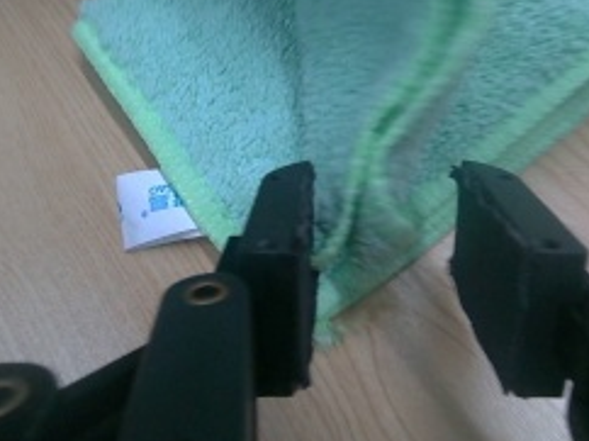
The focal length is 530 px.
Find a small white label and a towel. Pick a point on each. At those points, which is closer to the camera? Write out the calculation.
Small white label: pixel (152, 213), depth ≈ 14.2 cm
Towel: pixel (368, 35), depth ≈ 12.0 cm
Compare the depths: 12.0 < 14.2
Answer: towel
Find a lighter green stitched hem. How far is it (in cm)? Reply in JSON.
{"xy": [205, 210], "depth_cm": 13.7}
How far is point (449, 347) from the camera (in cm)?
12.0
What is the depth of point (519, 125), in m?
0.119
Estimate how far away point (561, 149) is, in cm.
13.6
